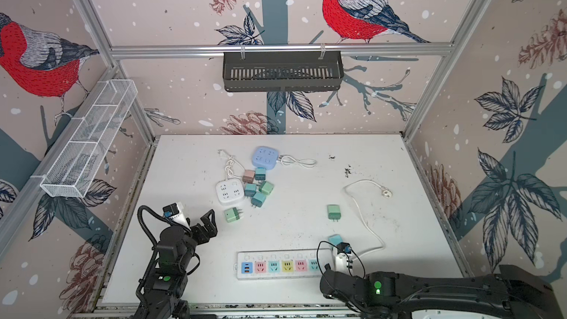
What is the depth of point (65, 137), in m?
0.73
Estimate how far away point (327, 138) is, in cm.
125.3
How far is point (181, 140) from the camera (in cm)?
123.2
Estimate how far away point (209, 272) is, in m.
0.85
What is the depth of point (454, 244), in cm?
95.7
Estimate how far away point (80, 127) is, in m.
0.77
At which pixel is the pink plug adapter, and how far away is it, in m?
(249, 174), 1.079 m
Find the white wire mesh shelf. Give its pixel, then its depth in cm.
(72, 172), 71.9 cm
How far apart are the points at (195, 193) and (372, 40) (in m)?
0.86
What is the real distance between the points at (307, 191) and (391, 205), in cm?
31.4
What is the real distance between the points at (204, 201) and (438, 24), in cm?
101.9
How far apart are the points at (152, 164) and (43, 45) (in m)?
0.55
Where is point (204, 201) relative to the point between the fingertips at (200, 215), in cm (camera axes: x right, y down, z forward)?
-2.8, -1.7, 16.8
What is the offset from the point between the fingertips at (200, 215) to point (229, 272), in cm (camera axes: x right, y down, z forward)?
9.4, 17.9, -0.7
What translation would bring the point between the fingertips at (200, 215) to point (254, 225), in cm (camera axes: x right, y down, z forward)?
16.7, 6.0, 11.0
